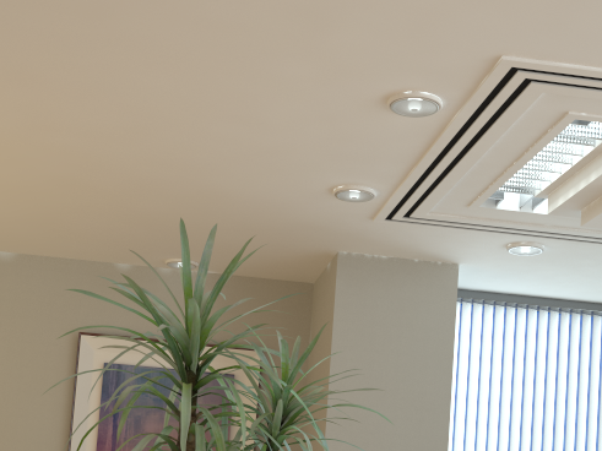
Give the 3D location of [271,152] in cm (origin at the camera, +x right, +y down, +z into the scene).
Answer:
(-14, -34, 532)

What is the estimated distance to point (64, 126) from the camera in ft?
17.0

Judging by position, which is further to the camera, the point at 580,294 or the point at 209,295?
the point at 580,294

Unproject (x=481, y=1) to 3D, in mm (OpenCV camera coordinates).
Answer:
(594, -724, 3809)

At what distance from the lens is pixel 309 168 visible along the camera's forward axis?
217 inches

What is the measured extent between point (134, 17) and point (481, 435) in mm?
4547

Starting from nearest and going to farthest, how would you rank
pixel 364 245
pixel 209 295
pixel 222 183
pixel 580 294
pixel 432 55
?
1. pixel 209 295
2. pixel 432 55
3. pixel 222 183
4. pixel 364 245
5. pixel 580 294

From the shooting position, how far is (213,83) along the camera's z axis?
4.59m

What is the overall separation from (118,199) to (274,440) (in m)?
3.73

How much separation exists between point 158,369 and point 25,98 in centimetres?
304

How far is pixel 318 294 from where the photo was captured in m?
7.60

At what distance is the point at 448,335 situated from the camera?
694 cm

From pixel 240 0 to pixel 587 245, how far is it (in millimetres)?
3310

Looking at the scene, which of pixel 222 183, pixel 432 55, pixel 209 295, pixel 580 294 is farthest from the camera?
pixel 580 294

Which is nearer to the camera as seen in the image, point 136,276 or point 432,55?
point 432,55

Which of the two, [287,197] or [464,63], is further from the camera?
[287,197]

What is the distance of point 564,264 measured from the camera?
6904 millimetres

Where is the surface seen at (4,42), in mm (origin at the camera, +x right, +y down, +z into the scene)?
(-1146, -694, 4337)

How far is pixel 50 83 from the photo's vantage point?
4.70m

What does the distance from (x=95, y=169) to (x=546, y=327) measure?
3.70 metres

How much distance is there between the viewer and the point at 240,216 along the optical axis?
6369 millimetres

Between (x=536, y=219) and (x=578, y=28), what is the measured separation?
224 cm

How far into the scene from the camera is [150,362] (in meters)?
7.51
